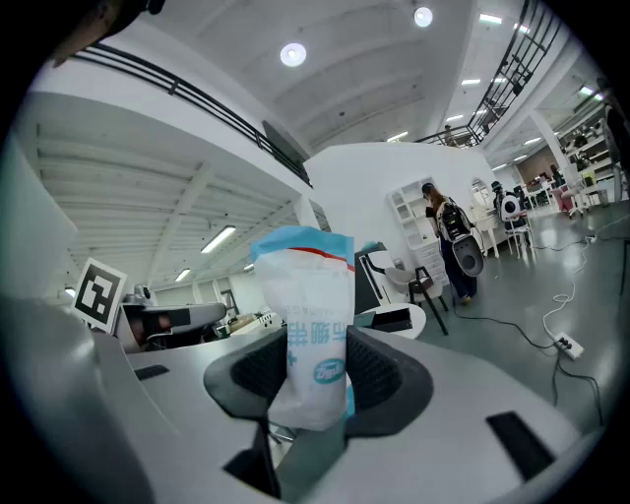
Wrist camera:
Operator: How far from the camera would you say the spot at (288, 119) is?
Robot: 4.32 m
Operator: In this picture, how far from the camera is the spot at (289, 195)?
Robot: 2.48 m
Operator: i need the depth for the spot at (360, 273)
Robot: 1.78 m
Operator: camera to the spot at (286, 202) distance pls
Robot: 3.15 m
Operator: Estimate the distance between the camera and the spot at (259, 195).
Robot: 2.46 m
